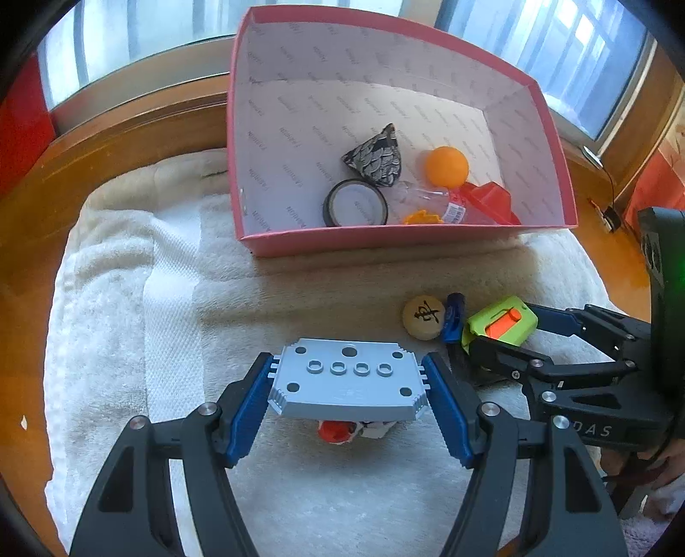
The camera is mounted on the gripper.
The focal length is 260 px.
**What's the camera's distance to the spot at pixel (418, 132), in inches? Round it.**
8 inches

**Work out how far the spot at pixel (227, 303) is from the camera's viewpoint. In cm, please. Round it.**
15 centimeters

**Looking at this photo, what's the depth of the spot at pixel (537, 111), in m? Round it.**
0.17 meters

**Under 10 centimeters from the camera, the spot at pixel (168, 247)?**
no

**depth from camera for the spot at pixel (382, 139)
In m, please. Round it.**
0.17 meters

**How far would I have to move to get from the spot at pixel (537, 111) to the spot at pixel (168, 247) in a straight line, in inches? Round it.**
15 inches

